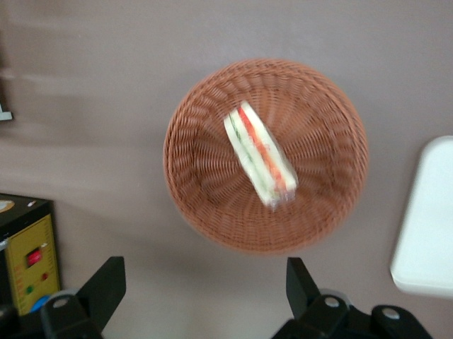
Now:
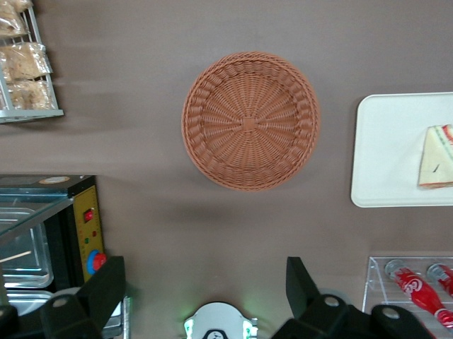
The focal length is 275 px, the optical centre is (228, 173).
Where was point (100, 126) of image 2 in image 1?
[61, 139]
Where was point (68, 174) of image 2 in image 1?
[17, 196]
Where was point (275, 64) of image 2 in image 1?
[309, 81]
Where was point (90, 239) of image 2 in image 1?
[36, 286]
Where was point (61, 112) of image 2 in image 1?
[9, 116]
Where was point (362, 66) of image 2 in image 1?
[441, 93]
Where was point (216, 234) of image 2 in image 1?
[203, 290]
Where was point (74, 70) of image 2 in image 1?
[27, 59]
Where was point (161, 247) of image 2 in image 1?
[132, 296]
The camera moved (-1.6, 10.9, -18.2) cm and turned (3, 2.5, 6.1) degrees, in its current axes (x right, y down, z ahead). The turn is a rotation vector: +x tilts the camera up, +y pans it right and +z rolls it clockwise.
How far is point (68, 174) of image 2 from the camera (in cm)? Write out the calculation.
Match in image 1: (17, 196)
Lens distortion: small
With the camera's turn undone = (17, 196) rotated by (-3, -2.5, -6.1) degrees = (0, 236)
Parallax in x = 0 - 68 = -68 px
Pixels from centre = 0 - 228 = -228 px
Depth = (focal length * move right - pixels from centre * move ahead) / parallax = (275 * (-1.6) - (-228) * (-18.2)) / (-68) = (-440 - 4149.6) / (-68) = -4589.6 / (-68) = 67.5 cm
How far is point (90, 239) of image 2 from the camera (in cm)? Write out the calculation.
Match in image 1: (36, 286)
Lens distortion: small
With the camera's turn undone = (36, 286) rotated by (-3, -2.5, -6.1) degrees = (27, 329)
Parallax in y = 329 - 239 = 90 px
Pixels from centre = 329 - 173 = 156 px
Depth = (focal length * move down - pixels from centre * move ahead) / parallax = (275 * 10.9 - 156 * (-18.2)) / 90 = (2997.5 - (-2839.2)) / 90 = 5836.7 / 90 = 64.9 cm
